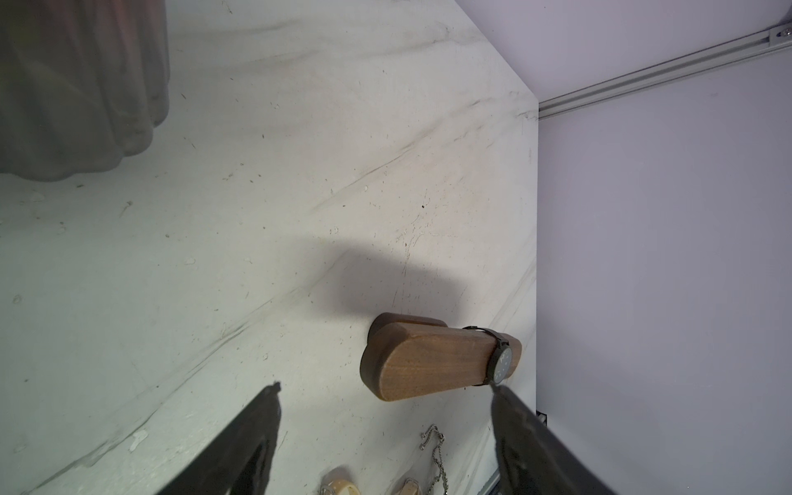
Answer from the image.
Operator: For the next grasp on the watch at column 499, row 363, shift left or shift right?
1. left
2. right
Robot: 2
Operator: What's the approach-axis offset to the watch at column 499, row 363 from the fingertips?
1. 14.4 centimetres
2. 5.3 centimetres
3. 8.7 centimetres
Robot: 1
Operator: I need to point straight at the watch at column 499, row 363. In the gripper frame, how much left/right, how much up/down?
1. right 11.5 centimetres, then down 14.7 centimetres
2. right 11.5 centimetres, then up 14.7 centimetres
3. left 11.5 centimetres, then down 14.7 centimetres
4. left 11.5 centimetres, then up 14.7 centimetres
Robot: 1
